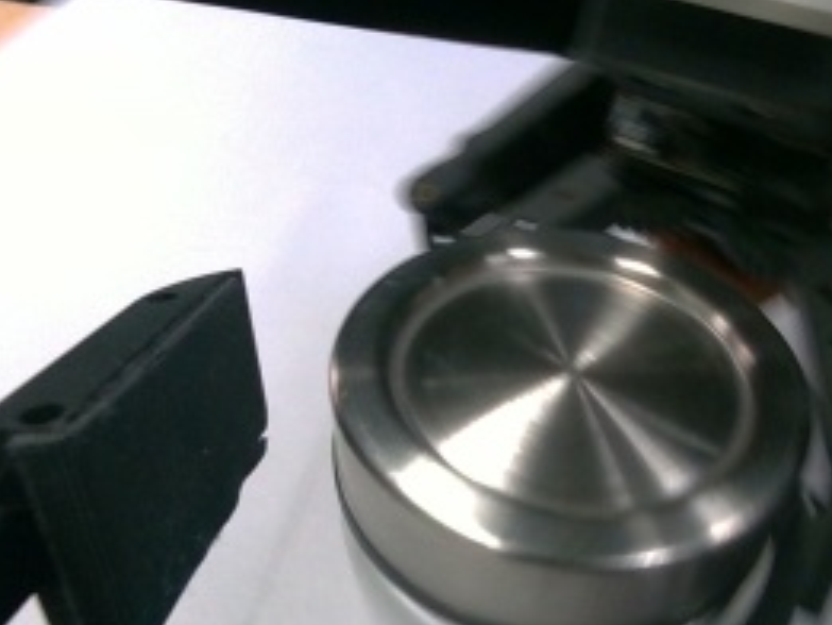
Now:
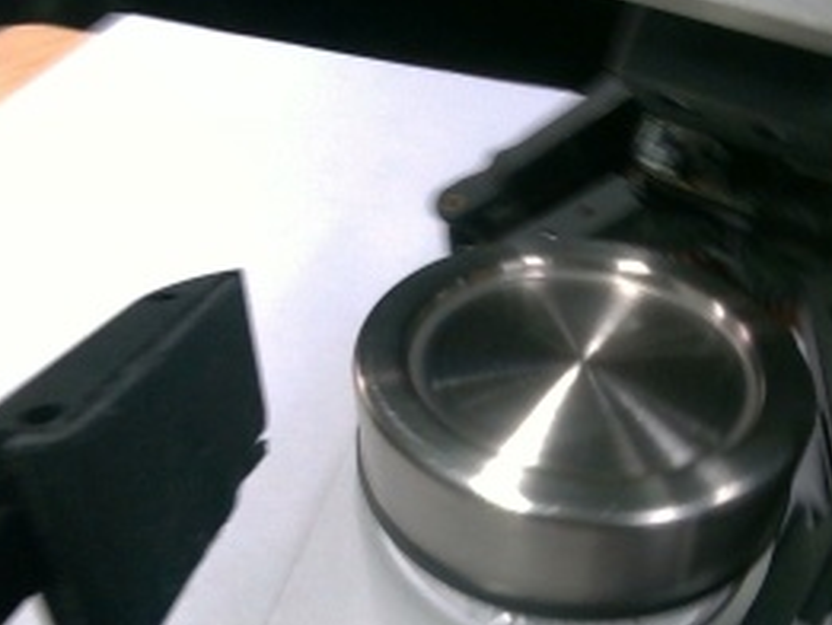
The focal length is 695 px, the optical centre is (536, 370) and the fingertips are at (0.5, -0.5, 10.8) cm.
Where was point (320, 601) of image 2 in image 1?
[310, 592]
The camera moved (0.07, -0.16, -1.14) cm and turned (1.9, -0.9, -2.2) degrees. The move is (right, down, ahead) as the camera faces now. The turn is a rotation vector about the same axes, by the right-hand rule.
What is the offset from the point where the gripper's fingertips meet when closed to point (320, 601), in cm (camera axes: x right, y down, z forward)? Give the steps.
Same point in image 1: (310, 592)
Lens distortion: small
With the camera's turn undone = (310, 592) rotated by (-1.9, 0.9, 2.2) degrees = (311, 608)
Parallax in x = 311 - 320 = -9 px, too small to triangulate
Depth ≈ 24.9 cm
Right of the camera = (x - centre x) × depth / focal length = (320 - 536) × 24.9 / 695 = -7.7 cm
Down from the camera = (y - centre y) × depth / focal length = (601 - 370) × 24.9 / 695 = 8.3 cm
Offset = (right, down, depth) - fingertips = (-7.7, 8.3, 24.9) - (0.5, -0.5, 10.8) = (-8.2, 8.8, 14.1) cm
If I closed now, would that point be between the fingertips? no
